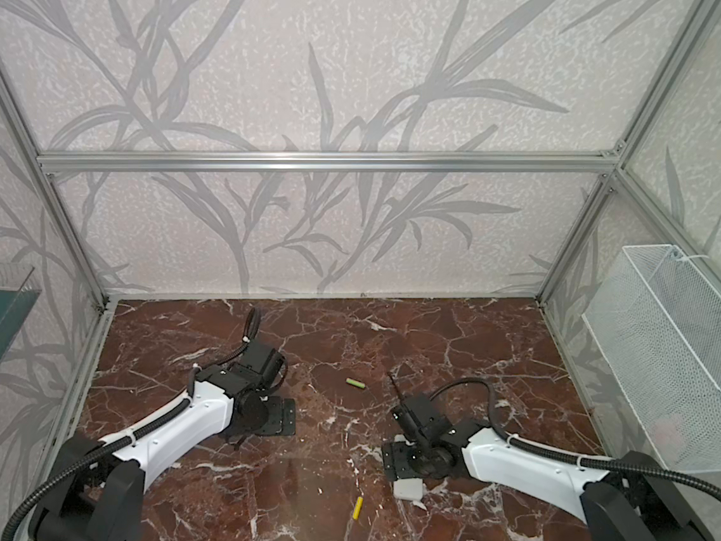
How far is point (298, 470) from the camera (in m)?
0.940
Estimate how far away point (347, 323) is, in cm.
119.7
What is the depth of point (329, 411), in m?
1.026
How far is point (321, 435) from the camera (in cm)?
99.5
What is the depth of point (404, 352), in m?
1.137
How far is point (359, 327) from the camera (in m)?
1.194
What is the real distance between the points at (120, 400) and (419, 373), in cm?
68.8
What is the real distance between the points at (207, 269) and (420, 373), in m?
0.605
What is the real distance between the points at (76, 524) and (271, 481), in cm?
50.3
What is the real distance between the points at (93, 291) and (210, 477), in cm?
63.3
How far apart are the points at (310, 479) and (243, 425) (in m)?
0.244
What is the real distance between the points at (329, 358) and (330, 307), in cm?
16.7
